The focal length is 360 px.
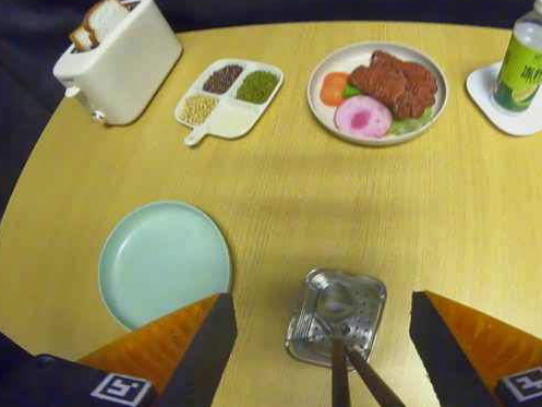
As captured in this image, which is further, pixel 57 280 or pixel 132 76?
pixel 132 76

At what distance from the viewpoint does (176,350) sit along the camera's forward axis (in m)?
0.11

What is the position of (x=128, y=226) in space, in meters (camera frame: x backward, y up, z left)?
(-0.473, -0.040, 0.200)

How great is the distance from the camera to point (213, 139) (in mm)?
532

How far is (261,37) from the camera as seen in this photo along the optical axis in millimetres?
638

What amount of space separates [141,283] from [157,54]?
46.0cm

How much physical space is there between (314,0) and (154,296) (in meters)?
0.66

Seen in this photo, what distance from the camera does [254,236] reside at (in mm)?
441

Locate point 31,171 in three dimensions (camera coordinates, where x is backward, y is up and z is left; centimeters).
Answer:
(-63.2, 5.7, 51.4)

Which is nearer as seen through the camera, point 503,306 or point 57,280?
point 503,306

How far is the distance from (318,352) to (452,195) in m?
0.26

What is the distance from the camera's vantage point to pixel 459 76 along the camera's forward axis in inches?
18.31

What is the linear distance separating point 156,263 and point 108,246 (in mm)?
77

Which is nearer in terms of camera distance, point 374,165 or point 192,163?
point 374,165

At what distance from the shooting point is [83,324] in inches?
17.78

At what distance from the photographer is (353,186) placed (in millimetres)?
434

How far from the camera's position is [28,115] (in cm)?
94.3

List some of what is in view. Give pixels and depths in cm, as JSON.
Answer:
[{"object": "white divided dish", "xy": [229, 99], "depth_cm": 54.0}, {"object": "wooden table", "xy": [491, 216], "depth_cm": 36.4}, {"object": "white square coaster", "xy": [541, 111], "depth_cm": 37.6}, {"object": "green-labelled bottle", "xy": [527, 55], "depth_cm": 28.3}, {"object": "cream toaster", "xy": [122, 60], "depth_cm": 52.0}]
